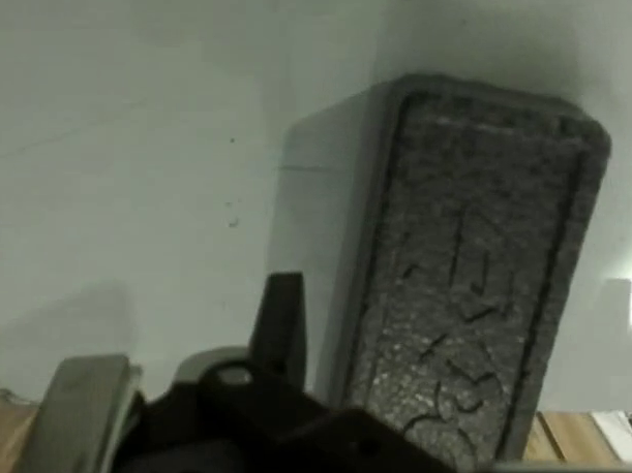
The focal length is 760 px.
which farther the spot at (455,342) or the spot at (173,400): the spot at (455,342)
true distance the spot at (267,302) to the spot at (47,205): 10.5cm
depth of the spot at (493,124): 18.2cm
